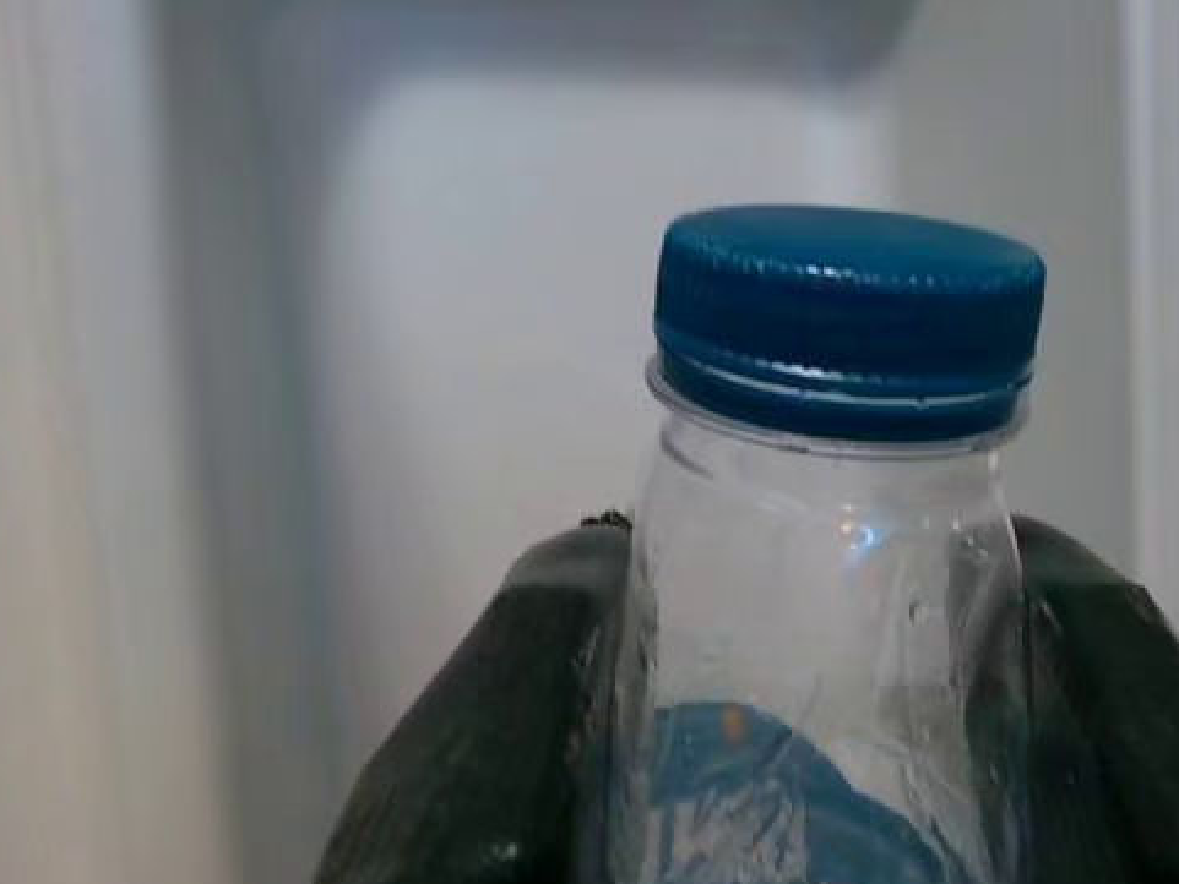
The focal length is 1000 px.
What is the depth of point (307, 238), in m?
0.14
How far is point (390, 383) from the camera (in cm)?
15.0
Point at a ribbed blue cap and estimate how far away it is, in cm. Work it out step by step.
Location: (849, 314)
Opposite edges: (656, 304), (1034, 344)
Apparent size = sqrt((1034 - 656)^2 + (344 - 304)^2) = 380 px
Actual size: about 2.8 cm
Depth = focal length * actual size / apparent size = 1000 * 2.8 / 380 = 7.4 cm
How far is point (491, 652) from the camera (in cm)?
7.0
